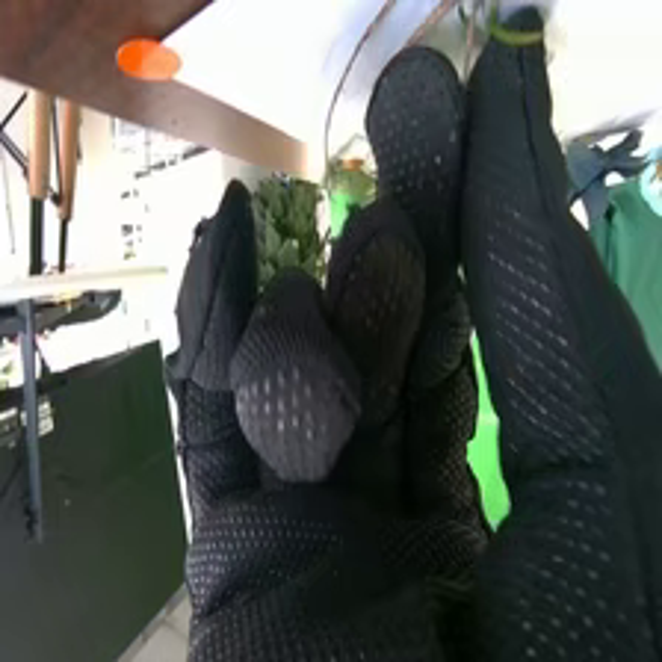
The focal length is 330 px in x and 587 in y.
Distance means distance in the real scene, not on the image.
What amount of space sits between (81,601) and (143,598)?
0.11 metres

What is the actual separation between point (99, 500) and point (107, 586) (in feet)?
0.30

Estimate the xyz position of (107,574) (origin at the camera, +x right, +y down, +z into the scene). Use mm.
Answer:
(-416, 255, 608)

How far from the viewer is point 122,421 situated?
25.67 inches

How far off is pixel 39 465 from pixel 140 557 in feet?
0.70

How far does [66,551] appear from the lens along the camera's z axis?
55.6 cm

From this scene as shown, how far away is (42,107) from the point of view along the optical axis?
0.55 meters

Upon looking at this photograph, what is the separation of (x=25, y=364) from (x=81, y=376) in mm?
102

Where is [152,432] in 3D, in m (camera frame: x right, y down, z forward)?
(-0.386, 0.125, 0.704)

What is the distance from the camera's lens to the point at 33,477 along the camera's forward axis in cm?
51.0

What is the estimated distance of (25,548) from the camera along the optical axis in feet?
1.67

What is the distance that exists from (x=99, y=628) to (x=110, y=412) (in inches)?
8.47

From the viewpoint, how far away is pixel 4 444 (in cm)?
49.9

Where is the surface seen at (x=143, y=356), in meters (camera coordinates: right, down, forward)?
(-0.403, 0.033, 0.701)

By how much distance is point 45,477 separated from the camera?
0.54 m

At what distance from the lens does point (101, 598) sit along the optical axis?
59.6 cm

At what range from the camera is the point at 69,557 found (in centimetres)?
55.8

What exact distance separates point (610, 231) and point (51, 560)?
1075 millimetres
